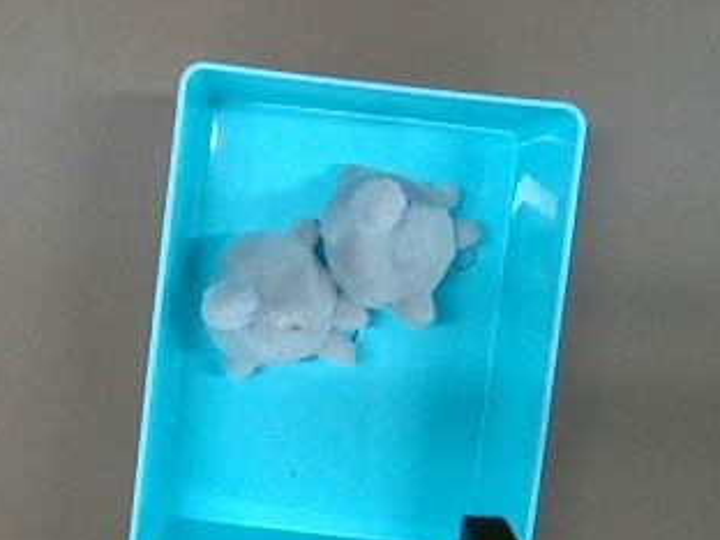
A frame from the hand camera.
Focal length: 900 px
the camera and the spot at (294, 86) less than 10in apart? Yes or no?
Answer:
no
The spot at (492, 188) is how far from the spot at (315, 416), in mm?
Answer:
205mm
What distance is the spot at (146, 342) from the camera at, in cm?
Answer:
62.8cm
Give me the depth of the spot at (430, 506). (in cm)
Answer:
65.9cm
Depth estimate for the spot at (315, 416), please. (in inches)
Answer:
25.4in
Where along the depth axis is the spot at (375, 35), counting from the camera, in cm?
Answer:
62.8cm
